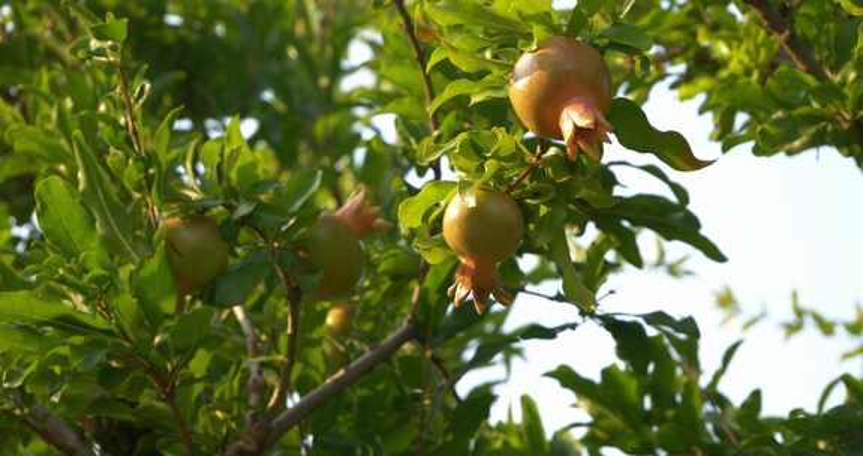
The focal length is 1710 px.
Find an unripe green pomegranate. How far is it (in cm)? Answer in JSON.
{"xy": [564, 93], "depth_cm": 102.3}
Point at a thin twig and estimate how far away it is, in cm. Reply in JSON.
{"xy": [135, 135], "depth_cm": 126.0}
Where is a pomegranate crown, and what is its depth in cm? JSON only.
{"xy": [361, 215], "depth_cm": 131.4}
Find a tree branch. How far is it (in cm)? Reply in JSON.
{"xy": [291, 339], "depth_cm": 123.8}
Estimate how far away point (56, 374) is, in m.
1.223
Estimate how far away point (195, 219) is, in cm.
123.6
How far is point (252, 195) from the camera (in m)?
1.252
